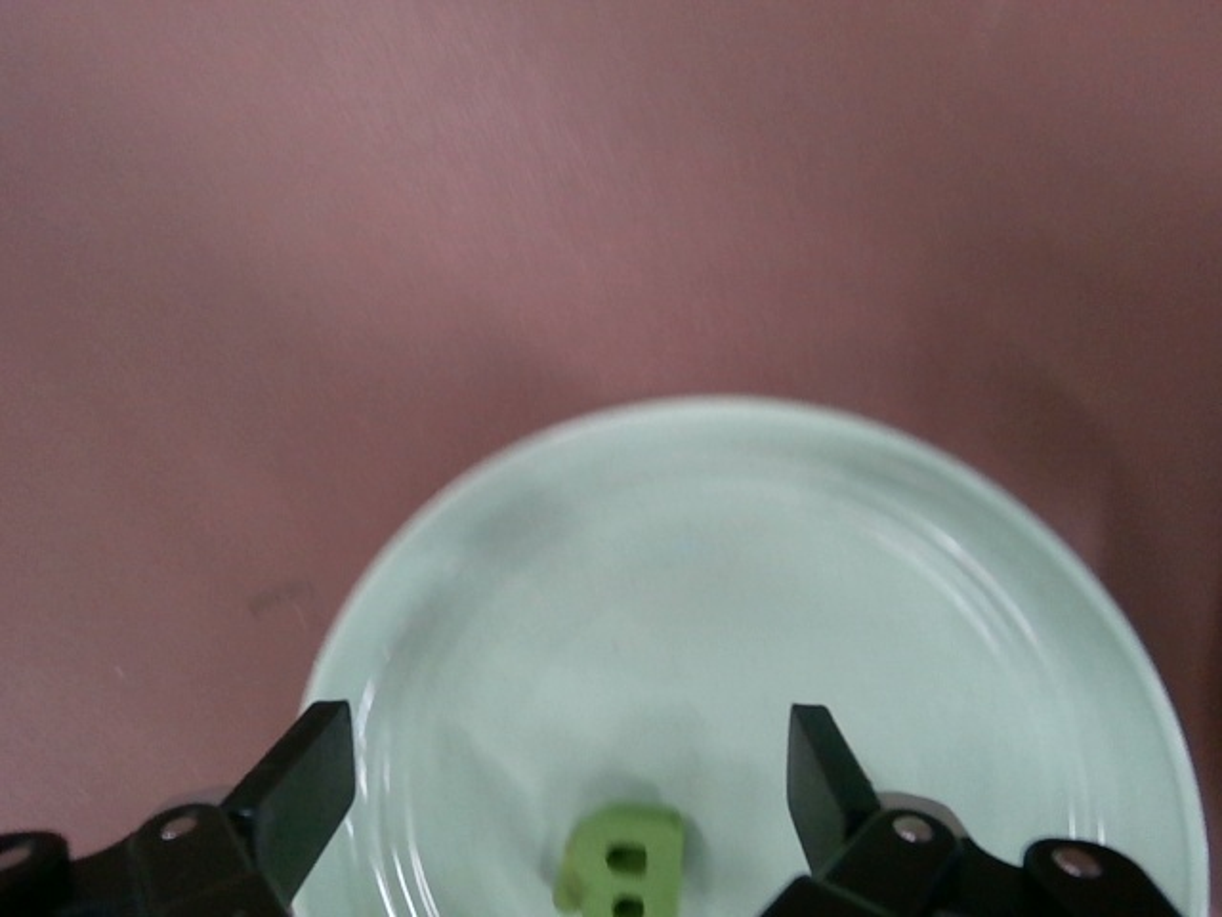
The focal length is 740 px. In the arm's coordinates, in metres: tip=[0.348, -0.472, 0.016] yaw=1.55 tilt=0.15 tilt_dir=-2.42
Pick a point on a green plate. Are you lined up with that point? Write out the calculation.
Green plate: pixel (600, 621)
Going straight down, the gripper lands at: (585, 715)
Error right in the picture ~ 0.005 m
Error up in the picture ~ 0.023 m
Picture right, in the arm's axes = (cos(yaw), sin(yaw)) = (cos(1.55), sin(1.55)) = (0.021, 1.000)
Picture up, in the arm's axes = (-sin(yaw), cos(yaw)) = (-1.000, 0.021)
Move = error right * picture right + error up * picture up = 0.005 * (0.021, 1.000) + 0.023 * (-1.000, 0.021) = (-0.023, 0.005) m
Goal = tip + move = (0.348, -0.472) + (-0.023, 0.005) = (0.325, -0.467) m
Distance to move = sqrt((-0.023)**2 + 0.005**2) = 0.024 m
Lined up (within 0.02 m)? 0.024 >= 0.02, so no
